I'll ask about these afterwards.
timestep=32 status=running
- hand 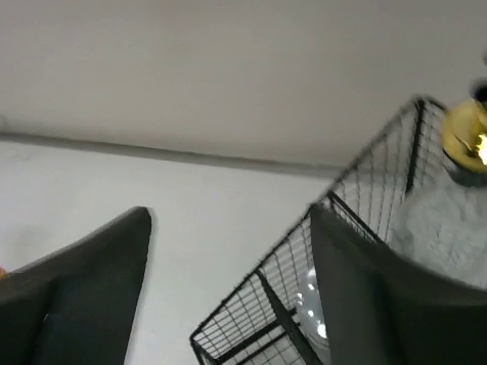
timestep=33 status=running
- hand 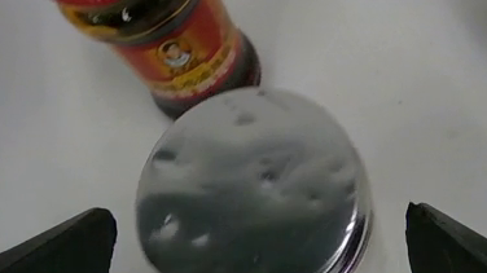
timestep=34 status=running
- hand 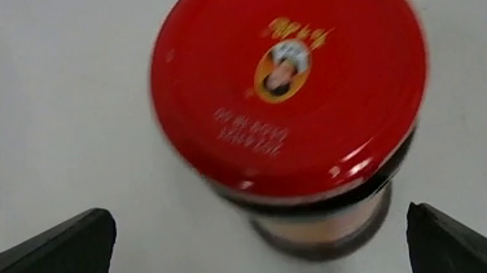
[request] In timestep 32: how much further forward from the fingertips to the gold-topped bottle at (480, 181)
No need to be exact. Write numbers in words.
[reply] Twenty-four millimetres.
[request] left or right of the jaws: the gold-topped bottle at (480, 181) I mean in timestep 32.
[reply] Right.
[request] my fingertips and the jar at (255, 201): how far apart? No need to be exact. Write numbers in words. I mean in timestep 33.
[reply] Twenty-nine millimetres.
